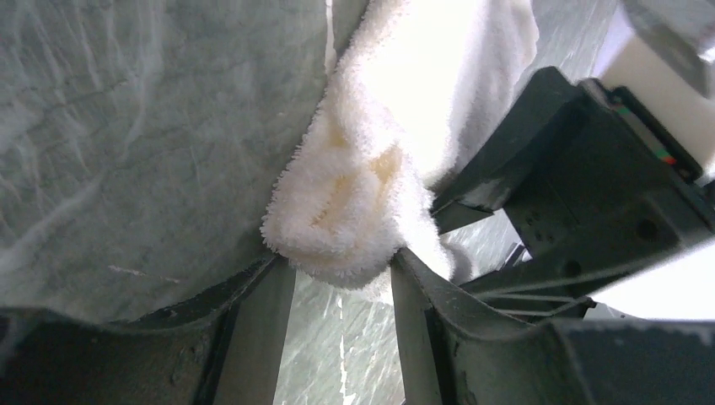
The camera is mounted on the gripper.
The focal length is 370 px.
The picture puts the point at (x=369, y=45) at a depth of 13.3 cm.
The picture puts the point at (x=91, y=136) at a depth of 8.3 cm.
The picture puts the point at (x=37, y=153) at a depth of 7.7 cm.
